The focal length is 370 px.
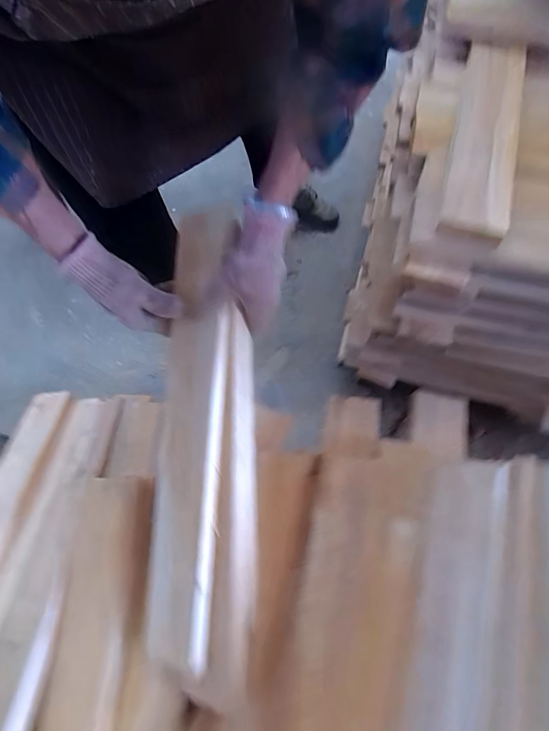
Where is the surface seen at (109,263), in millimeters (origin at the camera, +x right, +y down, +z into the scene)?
(-186, -115, 413)

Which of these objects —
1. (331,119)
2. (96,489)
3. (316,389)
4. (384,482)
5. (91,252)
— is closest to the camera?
(331,119)

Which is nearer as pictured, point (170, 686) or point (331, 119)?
point (331, 119)

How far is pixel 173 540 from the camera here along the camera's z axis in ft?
1.36

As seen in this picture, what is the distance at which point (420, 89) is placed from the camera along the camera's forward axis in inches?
20.21

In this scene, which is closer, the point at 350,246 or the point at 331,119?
the point at 331,119

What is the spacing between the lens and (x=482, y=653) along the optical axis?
1.145 feet

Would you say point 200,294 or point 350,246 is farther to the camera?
point 350,246

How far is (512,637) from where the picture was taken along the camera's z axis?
0.34 meters

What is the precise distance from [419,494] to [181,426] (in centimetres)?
28.8

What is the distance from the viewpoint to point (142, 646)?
17.16 inches

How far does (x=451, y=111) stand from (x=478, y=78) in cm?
6.4

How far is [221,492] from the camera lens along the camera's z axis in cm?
41.4

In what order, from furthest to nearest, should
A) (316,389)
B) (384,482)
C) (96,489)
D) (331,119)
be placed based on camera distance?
(316,389), (96,489), (384,482), (331,119)

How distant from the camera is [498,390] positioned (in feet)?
2.18

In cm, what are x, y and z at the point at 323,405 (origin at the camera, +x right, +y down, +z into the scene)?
(12.5, 10.1, 92.5)

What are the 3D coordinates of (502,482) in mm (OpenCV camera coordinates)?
(249, 128, 401)

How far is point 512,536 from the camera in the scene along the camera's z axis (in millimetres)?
375

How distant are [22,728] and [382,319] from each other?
64.6 cm

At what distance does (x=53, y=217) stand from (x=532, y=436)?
0.92 metres

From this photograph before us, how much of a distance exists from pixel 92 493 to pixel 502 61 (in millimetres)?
820

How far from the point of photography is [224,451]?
418 millimetres

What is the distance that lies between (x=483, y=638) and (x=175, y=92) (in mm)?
715
